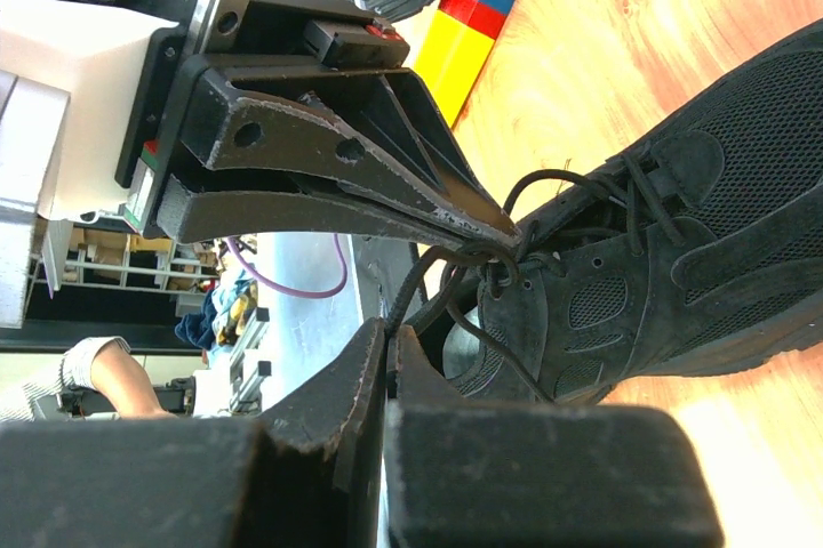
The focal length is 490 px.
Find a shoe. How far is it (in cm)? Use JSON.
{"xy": [708, 256], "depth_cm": 18.0}
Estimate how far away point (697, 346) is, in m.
0.205
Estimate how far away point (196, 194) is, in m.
0.132
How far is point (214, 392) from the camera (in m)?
1.097
